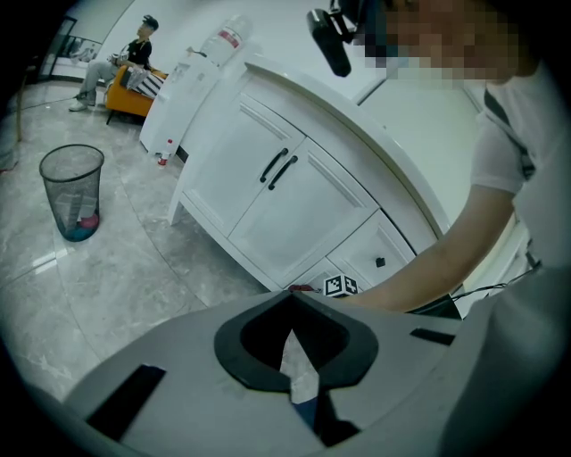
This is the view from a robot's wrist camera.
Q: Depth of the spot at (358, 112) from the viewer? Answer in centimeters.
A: Approx. 24.8 centimeters
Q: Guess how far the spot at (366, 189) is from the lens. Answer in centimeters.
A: Approx. 33.2 centimeters
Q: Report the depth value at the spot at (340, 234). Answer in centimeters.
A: Approx. 38.6 centimeters
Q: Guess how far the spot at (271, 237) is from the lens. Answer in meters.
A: Approx. 0.444 meters
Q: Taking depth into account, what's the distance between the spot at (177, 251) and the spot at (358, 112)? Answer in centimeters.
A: Approx. 81.1 centimeters
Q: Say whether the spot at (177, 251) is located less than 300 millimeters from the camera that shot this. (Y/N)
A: N
